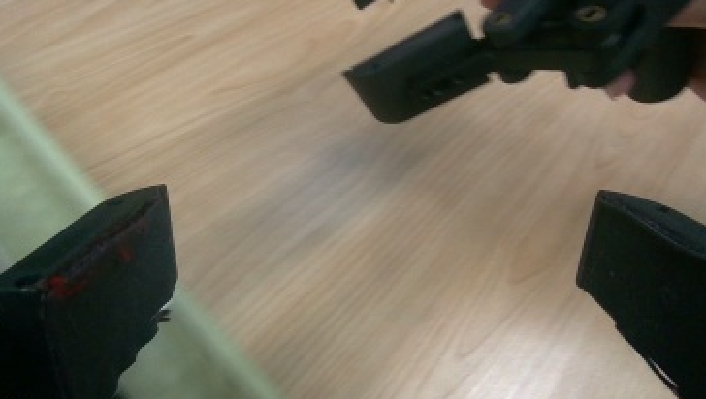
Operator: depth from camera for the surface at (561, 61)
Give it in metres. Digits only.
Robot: 0.108
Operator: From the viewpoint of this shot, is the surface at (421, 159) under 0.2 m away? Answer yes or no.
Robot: No
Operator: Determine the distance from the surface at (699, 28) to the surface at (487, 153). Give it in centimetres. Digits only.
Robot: 14.8
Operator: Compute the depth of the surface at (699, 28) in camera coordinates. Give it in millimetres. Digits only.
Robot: 159
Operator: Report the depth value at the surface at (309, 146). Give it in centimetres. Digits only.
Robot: 27.4
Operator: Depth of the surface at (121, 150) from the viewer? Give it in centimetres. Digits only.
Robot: 24.7
